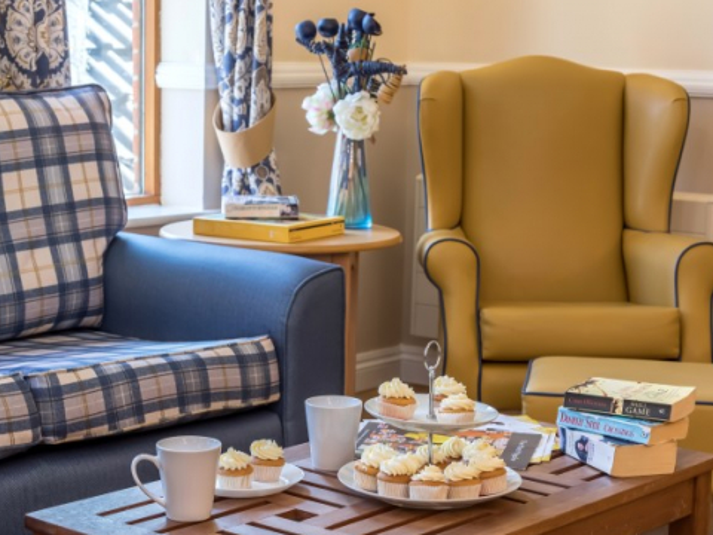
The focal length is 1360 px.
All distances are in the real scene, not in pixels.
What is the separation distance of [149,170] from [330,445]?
2101mm

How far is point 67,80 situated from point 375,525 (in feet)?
6.08

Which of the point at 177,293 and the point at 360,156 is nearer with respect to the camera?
the point at 177,293

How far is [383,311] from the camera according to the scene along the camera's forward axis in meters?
4.50

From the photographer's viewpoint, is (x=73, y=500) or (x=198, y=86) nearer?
(x=73, y=500)

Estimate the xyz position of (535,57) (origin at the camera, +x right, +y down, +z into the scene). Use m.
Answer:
(0.49, -0.58, 3.77)

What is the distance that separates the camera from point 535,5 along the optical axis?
13.8 feet

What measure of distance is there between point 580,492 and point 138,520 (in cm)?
64

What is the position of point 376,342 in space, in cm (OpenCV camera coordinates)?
(7, 25, 449)

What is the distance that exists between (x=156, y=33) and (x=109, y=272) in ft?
3.78

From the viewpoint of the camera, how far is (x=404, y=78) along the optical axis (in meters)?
4.44

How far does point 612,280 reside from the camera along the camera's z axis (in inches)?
146

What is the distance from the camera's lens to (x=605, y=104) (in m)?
3.72

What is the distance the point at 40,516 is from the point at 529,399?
1.25 metres

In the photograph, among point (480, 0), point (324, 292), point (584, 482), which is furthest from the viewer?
point (480, 0)

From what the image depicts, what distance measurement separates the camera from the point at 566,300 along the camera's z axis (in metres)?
3.69

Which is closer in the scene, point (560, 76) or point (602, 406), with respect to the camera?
point (602, 406)

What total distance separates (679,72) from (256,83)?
4.05ft

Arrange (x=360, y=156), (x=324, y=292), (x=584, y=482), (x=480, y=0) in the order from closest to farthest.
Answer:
(x=584, y=482)
(x=324, y=292)
(x=360, y=156)
(x=480, y=0)

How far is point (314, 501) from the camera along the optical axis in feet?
6.23

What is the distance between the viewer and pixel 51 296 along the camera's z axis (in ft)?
9.33

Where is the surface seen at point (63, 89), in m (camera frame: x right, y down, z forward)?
(-0.66, -0.40, 3.05)

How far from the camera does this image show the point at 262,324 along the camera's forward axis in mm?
2707
